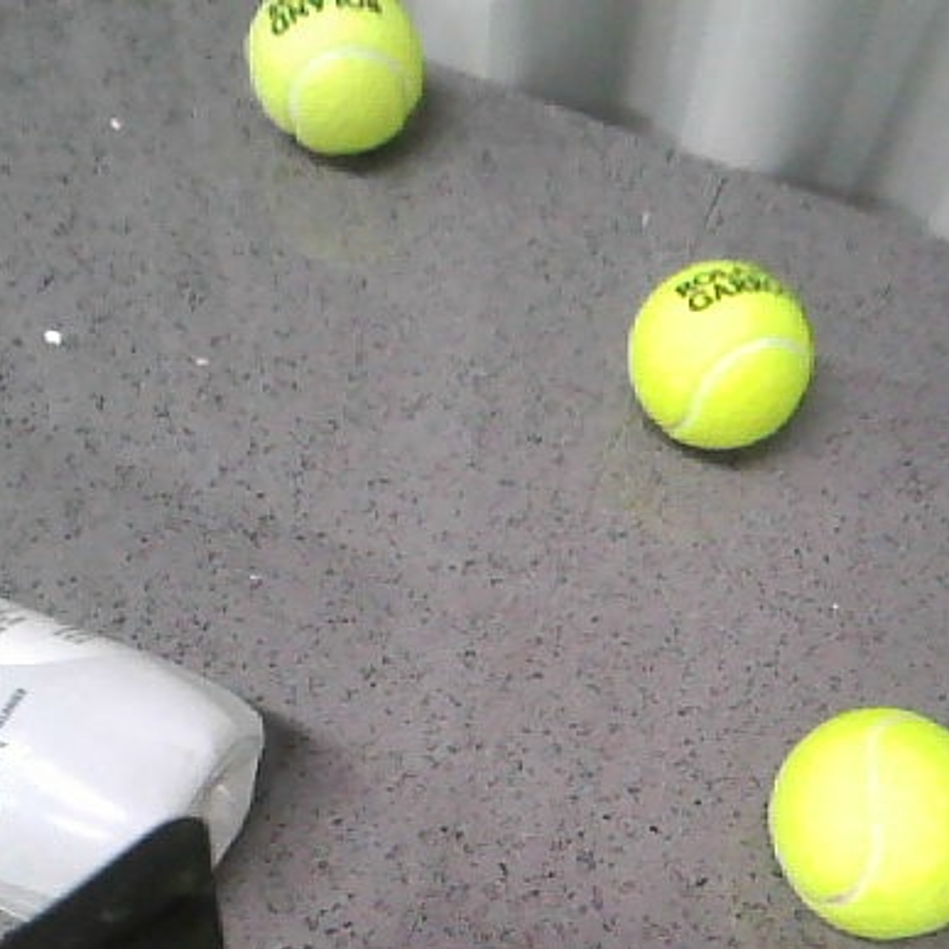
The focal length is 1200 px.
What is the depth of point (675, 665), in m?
0.418
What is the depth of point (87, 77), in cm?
52.5
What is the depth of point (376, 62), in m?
0.478
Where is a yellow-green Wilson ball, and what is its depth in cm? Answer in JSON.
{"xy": [881, 798], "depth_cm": 33.7}
